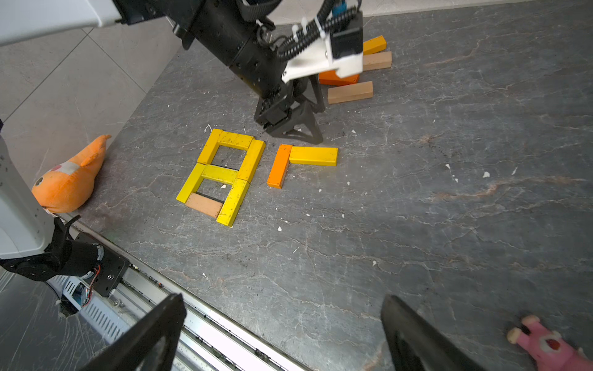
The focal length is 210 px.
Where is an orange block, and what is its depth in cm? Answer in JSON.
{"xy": [283, 155], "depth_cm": 41.4}
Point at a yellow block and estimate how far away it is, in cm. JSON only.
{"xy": [229, 210], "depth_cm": 39.7}
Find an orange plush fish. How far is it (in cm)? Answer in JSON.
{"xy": [62, 189], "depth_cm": 49.0}
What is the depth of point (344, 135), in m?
0.407
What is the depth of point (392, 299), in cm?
9.2
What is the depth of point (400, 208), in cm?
32.4
